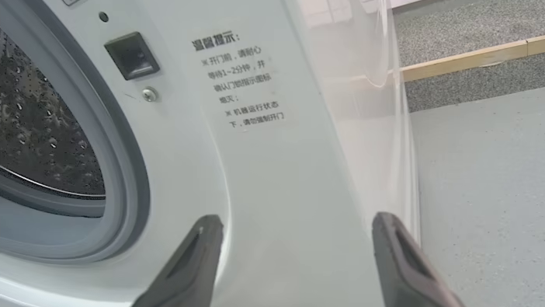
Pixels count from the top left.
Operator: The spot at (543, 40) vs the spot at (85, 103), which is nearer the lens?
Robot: The spot at (85, 103).
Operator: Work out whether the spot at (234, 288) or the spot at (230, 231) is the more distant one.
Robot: The spot at (234, 288).
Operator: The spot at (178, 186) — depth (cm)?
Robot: ~28.0cm.
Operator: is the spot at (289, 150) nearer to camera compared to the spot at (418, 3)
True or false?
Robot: True.
